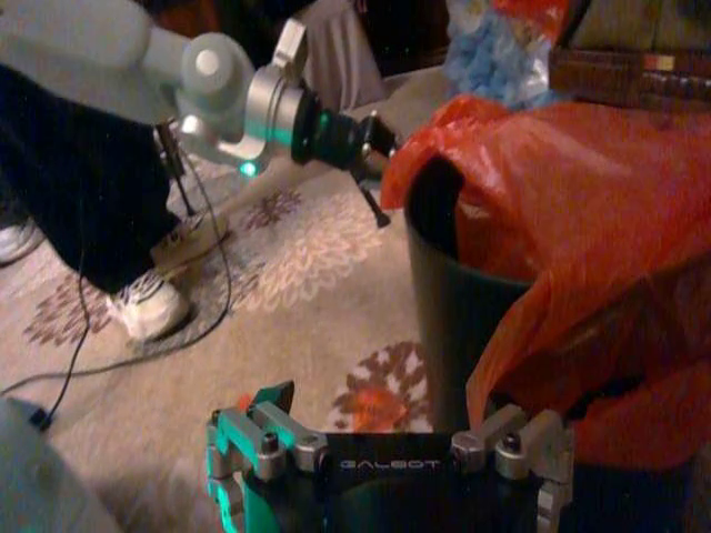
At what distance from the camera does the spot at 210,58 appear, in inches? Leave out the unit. 15.7
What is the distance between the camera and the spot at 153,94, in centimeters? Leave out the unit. 41.1
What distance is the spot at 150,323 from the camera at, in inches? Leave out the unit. 30.9
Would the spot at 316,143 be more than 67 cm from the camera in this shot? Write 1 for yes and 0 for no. 0
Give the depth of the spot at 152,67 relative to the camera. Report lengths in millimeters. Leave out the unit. 393
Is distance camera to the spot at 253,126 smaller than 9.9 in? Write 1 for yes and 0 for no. 0
